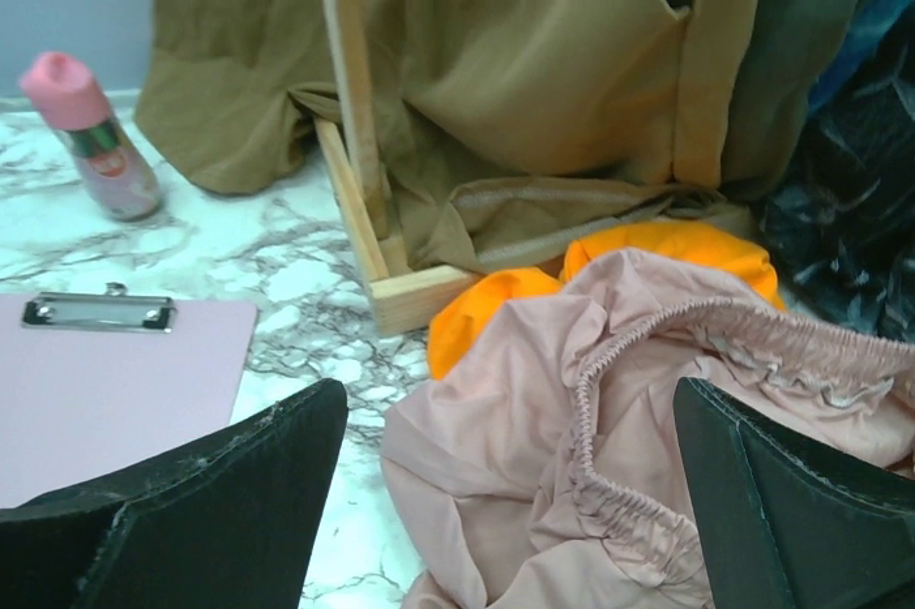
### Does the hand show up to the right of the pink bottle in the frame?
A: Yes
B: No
A

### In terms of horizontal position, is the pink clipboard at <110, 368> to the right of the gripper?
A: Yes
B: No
B

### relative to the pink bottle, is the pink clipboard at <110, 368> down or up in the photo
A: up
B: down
B

